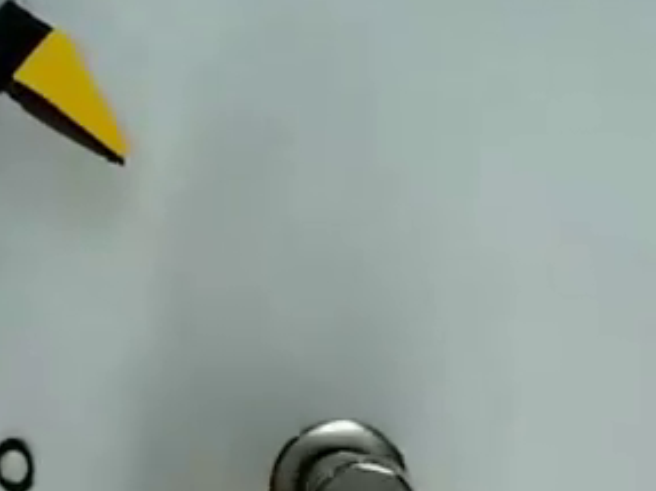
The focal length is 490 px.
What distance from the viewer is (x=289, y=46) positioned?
0.198 meters

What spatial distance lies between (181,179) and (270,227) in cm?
3.9

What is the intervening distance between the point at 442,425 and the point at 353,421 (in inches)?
1.12

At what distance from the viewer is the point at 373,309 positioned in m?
0.152

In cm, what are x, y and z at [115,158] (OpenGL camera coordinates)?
(-6.8, 3.0, -14.6)

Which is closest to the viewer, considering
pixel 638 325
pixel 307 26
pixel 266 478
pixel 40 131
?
pixel 266 478

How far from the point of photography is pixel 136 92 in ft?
0.612

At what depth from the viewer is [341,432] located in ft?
0.415

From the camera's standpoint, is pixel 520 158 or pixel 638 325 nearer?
pixel 638 325

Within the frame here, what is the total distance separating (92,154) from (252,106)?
6.5 centimetres

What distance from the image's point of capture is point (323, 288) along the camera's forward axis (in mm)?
154

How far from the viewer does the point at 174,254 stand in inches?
6.20

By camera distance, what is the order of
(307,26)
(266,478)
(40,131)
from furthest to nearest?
1. (307,26)
2. (40,131)
3. (266,478)

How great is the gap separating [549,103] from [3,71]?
8.23 inches

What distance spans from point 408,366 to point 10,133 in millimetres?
191

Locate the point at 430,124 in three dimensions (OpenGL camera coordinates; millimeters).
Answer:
(40, 48, -184)

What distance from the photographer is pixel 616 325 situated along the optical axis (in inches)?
6.09

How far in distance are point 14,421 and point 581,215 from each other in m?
0.220

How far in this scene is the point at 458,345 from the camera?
149 millimetres

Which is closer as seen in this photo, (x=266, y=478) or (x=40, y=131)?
(x=266, y=478)

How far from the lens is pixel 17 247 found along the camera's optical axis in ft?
0.516

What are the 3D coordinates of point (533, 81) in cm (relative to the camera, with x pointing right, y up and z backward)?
(9.2, 7.8, -19.9)

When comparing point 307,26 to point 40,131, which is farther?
point 307,26
